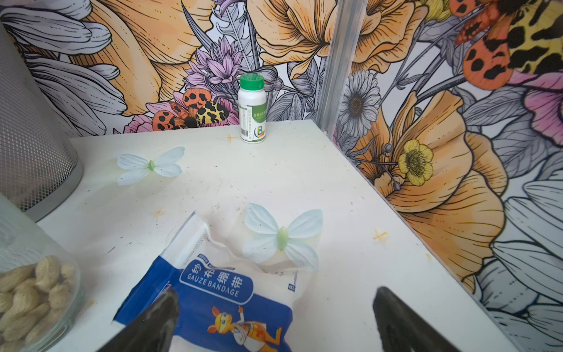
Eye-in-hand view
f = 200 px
<question>Would a robot that picked up the blue packet at 237,301 and carried it to the white bottle at 251,92 need to move it farther from the camera or closer to the camera?</question>
<answer>farther</answer>
<question>Quick check: is the white bottle at 251,92 narrow enough for fingers that open to 0.09 metres? Reply YES or NO.</question>
<answer>YES</answer>
<question>is the white bottle at 251,92 down or up from the blue packet at 237,301 in the frame</question>
<answer>up</answer>
